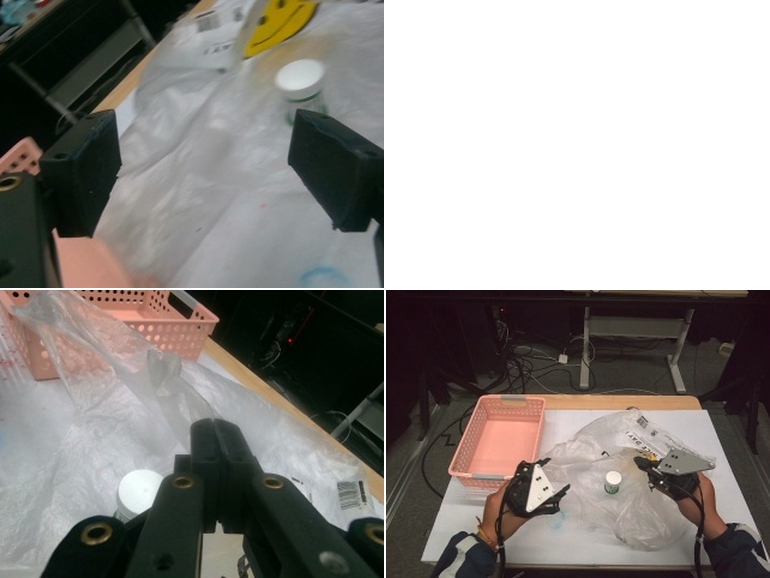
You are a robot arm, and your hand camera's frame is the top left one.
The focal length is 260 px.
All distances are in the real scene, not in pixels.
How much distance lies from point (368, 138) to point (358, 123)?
20 millimetres

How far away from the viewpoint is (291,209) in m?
0.22

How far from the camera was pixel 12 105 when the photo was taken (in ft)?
4.79

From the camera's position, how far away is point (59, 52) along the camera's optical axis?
1522 mm

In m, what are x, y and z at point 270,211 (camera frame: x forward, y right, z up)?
(0.225, 0.068, -0.059)

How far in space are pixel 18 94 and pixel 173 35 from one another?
1.36 metres

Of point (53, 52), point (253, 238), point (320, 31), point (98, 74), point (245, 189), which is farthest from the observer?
point (98, 74)

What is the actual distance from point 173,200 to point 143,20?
2021mm

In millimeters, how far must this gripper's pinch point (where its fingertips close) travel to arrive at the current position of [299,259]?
146

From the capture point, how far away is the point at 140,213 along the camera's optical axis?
286 millimetres

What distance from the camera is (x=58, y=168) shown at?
7.1cm

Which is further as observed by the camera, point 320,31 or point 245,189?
point 320,31

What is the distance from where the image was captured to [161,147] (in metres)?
0.34

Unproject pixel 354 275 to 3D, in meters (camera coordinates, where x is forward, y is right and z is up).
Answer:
(0.174, 0.109, -0.089)

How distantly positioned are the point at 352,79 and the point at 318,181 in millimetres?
229

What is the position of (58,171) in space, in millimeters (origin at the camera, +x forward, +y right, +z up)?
(71, -37, -7)

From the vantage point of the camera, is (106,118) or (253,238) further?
(253,238)

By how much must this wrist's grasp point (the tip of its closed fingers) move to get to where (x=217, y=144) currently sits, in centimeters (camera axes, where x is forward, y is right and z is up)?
(18.9, 2.4, -0.5)

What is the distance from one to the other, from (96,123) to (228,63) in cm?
31.8

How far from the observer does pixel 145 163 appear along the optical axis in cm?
33.1

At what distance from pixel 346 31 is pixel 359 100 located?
11.8 cm

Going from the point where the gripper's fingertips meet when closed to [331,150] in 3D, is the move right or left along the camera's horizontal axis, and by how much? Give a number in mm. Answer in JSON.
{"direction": "right", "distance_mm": 41}

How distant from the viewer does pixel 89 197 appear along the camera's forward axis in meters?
0.08

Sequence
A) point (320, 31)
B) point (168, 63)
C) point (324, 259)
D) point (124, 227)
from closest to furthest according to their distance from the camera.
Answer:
point (324, 259) < point (124, 227) < point (320, 31) < point (168, 63)

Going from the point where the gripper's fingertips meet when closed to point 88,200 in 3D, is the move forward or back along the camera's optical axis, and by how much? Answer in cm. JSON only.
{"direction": "back", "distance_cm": 2.9}

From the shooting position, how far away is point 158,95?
16.17 inches

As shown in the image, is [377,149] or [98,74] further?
[98,74]
